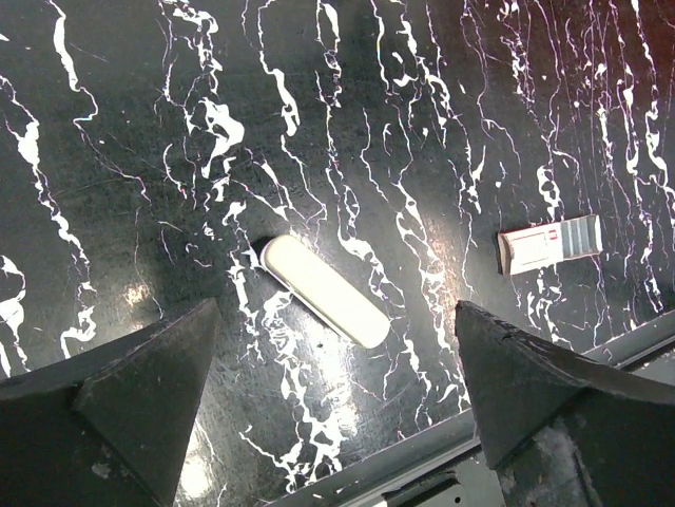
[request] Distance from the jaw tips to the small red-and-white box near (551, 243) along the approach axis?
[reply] 19.1 cm
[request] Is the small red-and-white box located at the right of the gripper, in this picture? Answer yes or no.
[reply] Yes
